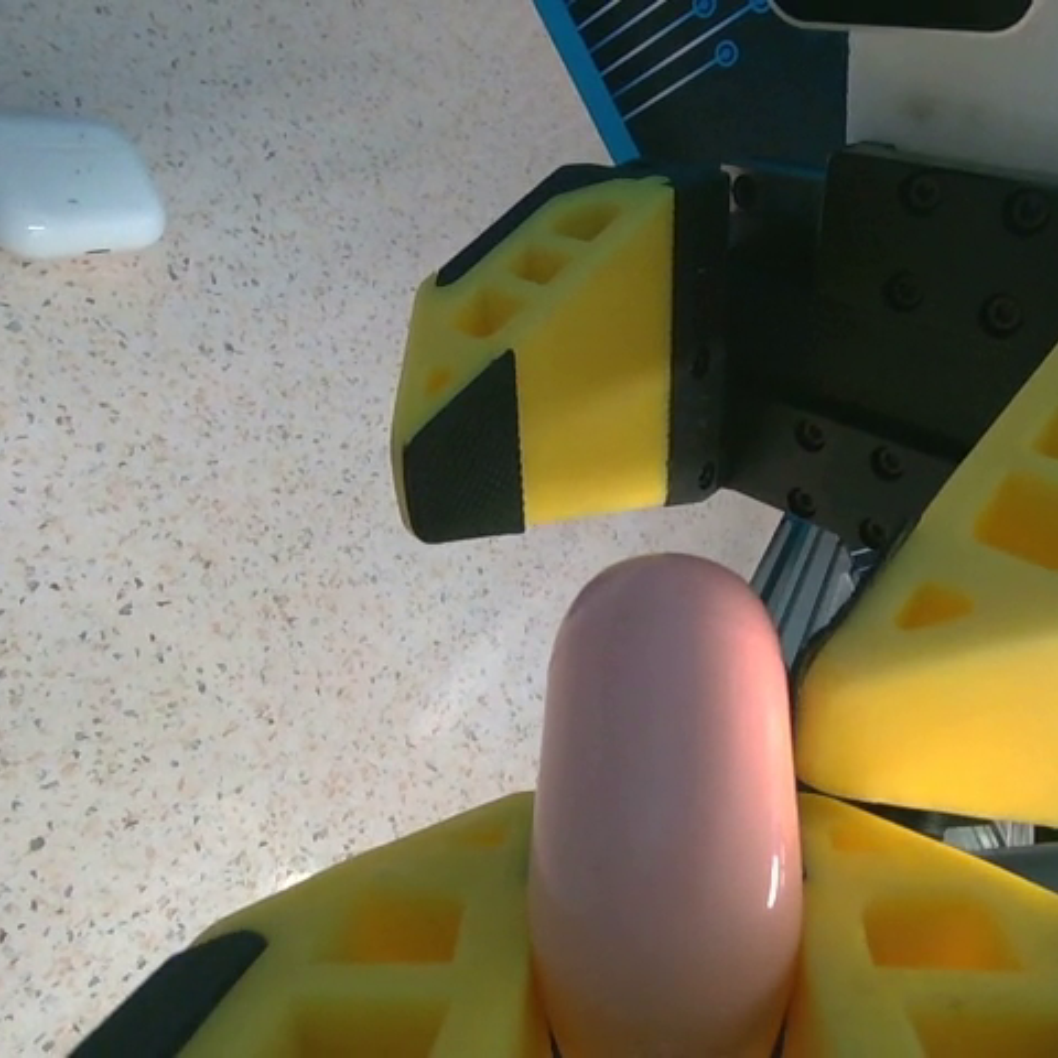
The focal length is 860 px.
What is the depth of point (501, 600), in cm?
41.2
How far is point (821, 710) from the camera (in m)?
0.076
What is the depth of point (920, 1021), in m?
0.055
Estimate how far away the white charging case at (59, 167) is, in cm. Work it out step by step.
Real size: about 4.6 cm
Edges: (59, 117), (59, 256)
Size in the image = 256 - 117 = 139 px
Depth = focal length * real size / size in the image = 860 * 4.6 / 139 = 28.5 cm
